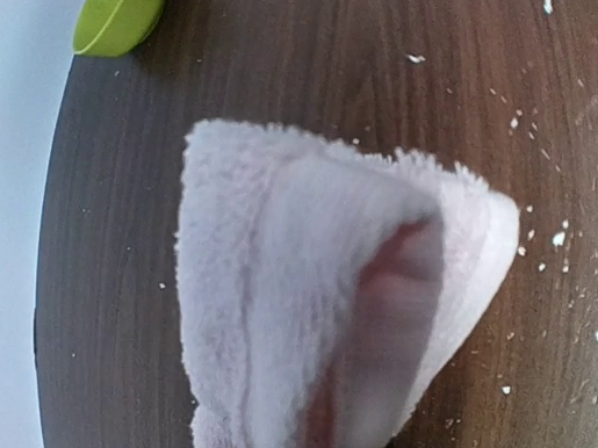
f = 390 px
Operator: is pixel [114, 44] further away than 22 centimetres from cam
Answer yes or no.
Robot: yes
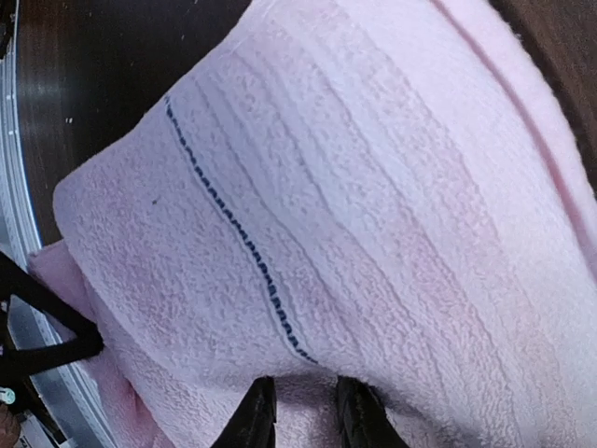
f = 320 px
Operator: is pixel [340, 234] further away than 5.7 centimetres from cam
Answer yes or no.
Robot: yes
